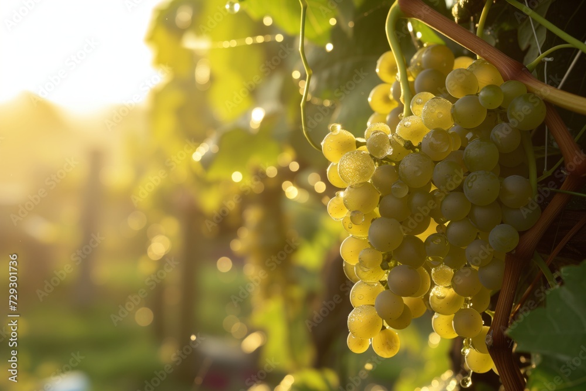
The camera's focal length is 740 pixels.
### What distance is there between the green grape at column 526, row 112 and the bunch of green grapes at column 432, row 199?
approximately 5.8 cm

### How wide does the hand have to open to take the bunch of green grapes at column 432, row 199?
approximately 10.1 cm

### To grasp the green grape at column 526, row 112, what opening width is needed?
approximately 1.8 cm

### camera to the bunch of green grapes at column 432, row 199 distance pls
approximately 34.6 cm

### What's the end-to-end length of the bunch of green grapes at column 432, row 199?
approximately 14.3 cm

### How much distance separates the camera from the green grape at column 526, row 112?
approximately 32.5 cm

